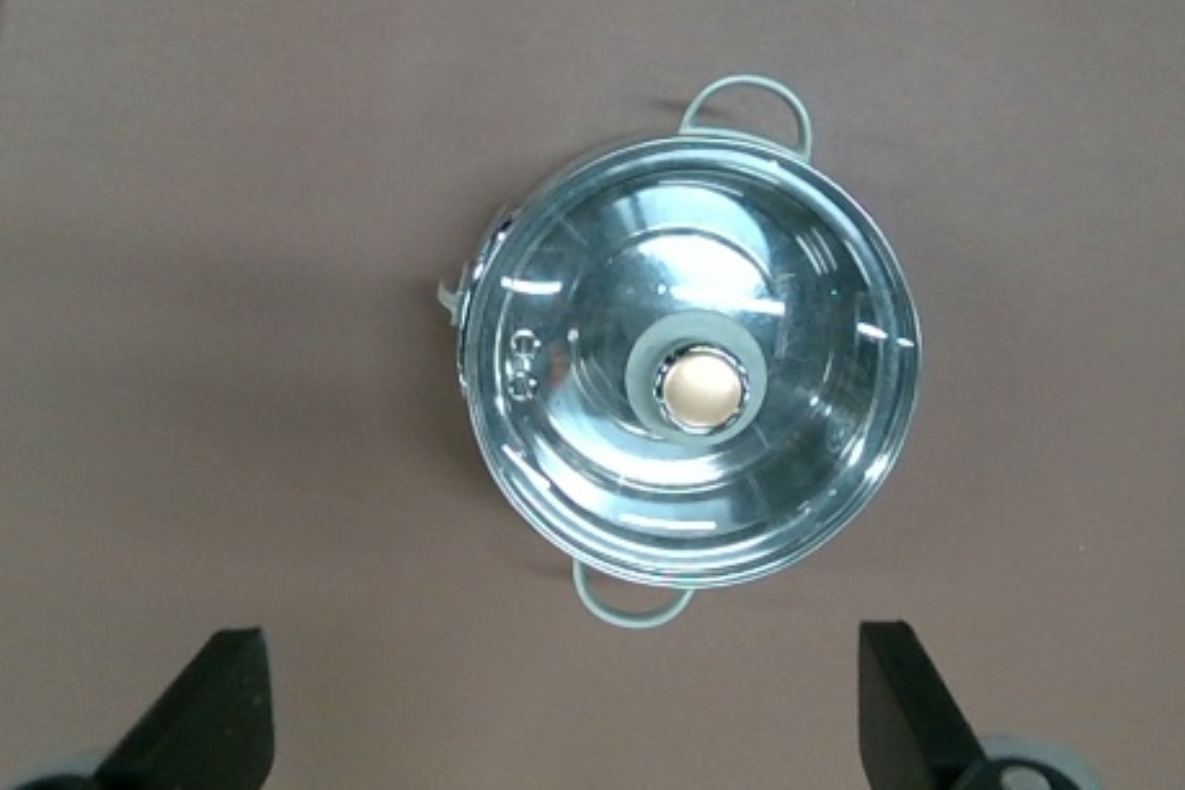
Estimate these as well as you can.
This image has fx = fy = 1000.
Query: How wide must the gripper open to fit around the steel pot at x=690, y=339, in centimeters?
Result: I'd estimate 24.5 centimeters.
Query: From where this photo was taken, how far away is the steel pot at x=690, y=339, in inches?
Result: I'd say 19.1 inches.
